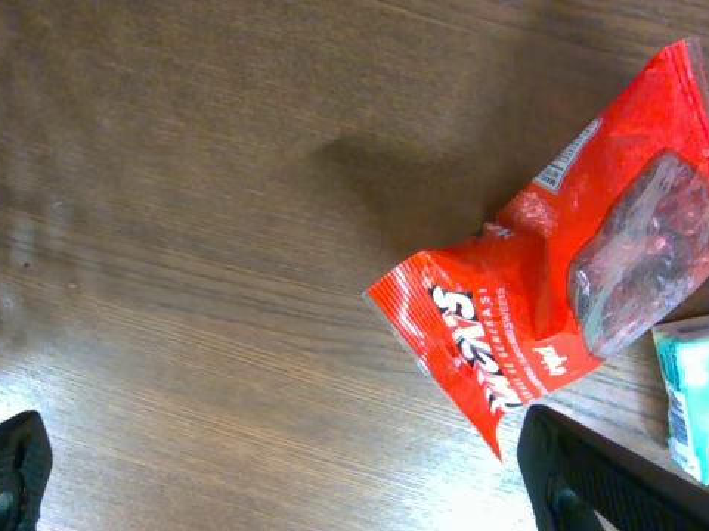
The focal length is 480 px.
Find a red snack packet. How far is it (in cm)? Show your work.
Position in the image: (514, 307)
Edge pixels: (537, 177), (657, 320)
Apparent size = √((657 - 537)² + (320 - 177)²) = 187 px
True size ≈ 7.5 cm
Distance from the camera = focal length × true size / apparent size = 480 × 7.5 / 187 = 19.3 cm
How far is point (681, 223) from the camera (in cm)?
18.2
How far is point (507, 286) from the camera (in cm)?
18.6
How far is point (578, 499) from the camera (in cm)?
7.7
